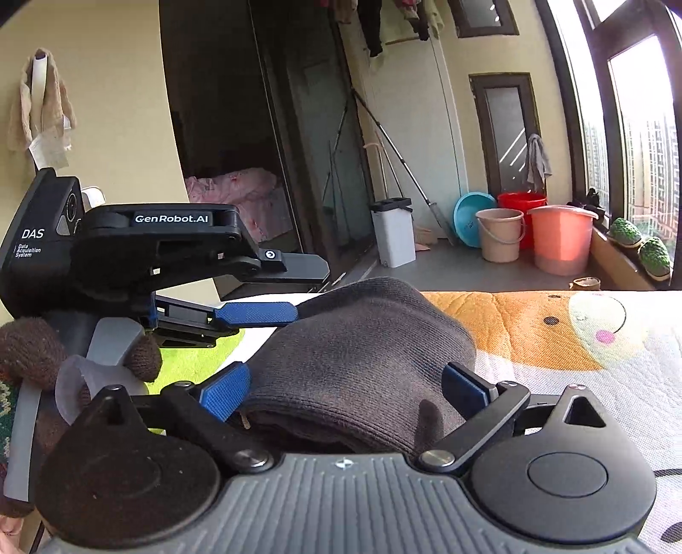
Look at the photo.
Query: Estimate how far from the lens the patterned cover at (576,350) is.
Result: 192 millimeters
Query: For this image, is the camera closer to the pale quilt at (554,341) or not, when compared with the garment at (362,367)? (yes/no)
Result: no
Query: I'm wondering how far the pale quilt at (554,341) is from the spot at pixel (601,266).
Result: 1406 millimeters
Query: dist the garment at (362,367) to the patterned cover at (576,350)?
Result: 175 millimeters
